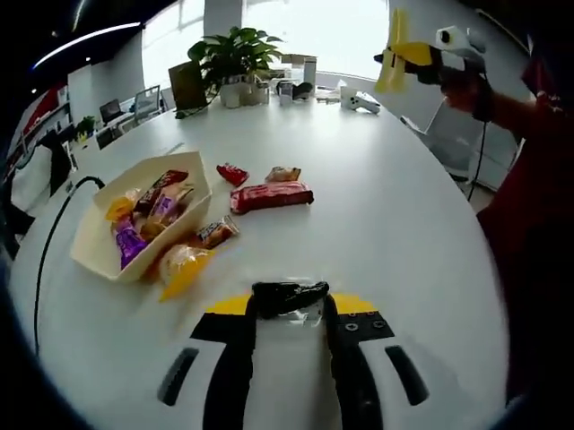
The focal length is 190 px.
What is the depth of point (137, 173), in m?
0.212
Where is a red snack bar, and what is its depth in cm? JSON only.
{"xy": [273, 194], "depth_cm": 18.9}
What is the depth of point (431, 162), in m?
0.311
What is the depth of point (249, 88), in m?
0.573
